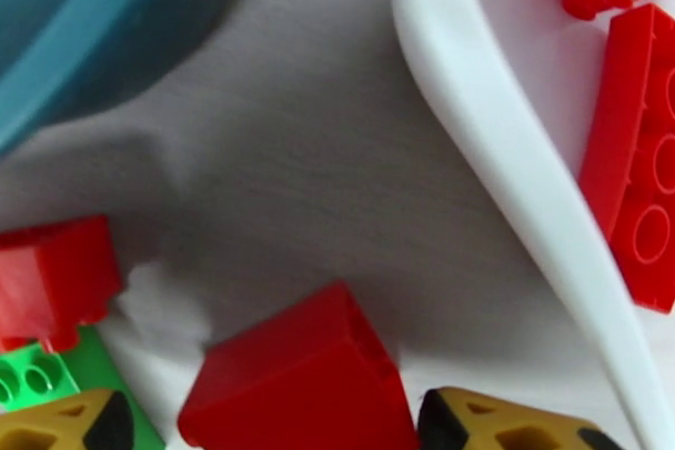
Question: Before grasping the small red lego at (13, 289), does the gripper need to go left?
Answer: yes

Question: What vertical offset, in the gripper frame, lies between the small red lego at (13, 289) and the gripper's approach axis? No need to be exact.
Answer: 3 centimeters up

